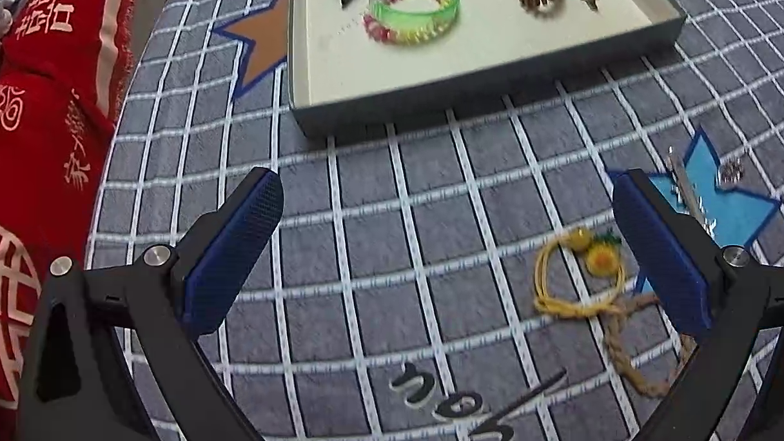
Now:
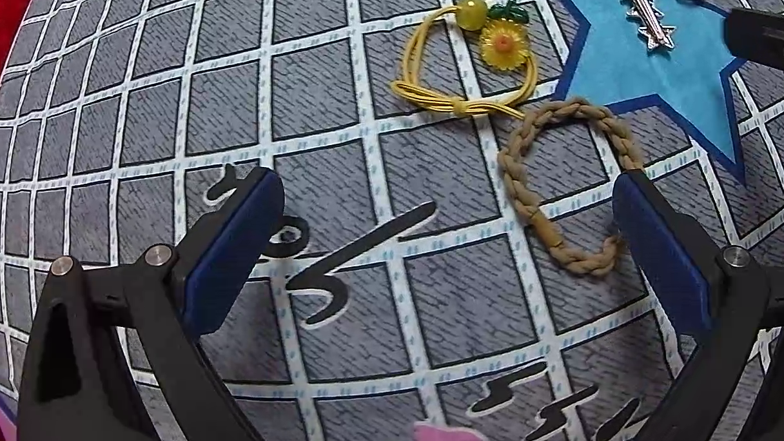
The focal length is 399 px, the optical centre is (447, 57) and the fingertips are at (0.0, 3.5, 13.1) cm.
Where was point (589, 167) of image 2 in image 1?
[657, 332]
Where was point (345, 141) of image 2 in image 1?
[500, 339]
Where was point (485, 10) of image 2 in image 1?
[590, 237]
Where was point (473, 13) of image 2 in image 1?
[581, 239]
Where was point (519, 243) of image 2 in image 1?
[618, 385]
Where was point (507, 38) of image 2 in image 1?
[605, 255]
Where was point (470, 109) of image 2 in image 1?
[586, 311]
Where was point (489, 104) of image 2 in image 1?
[598, 306]
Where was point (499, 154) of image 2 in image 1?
[605, 336]
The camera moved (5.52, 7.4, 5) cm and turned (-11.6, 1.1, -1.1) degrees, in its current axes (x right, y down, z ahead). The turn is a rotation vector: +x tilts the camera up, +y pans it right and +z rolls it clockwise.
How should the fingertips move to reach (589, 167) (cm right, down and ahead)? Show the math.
Match in image 1: (657, 332)
Lens distortion: too large to triangulate
Estimated depth ≈ 12.6 cm
Right of the camera ≈ 4.8 cm
Down from the camera ≈ 3.8 cm
From the fingertips = (right, down, depth) − fingertips = (4.8, 3.8, 12.6) − (0.0, 3.5, 13.1) = (4.8, 0.3, -0.5) cm
Between the fingers? maybe
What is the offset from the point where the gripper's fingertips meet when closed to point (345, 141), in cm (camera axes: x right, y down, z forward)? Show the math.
Match in image 1: (500, 339)
Lens distortion: too large to triangulate
Estimated depth ≈ 13.2 cm
Right of the camera ≈ -3.5 cm
Down from the camera ≈ 2.9 cm
From the fingertips = (right, down, depth) − fingertips = (-3.5, 2.9, 13.2) − (0.0, 3.5, 13.1) = (-3.5, -0.6, 0.1) cm
Between the fingers? maybe
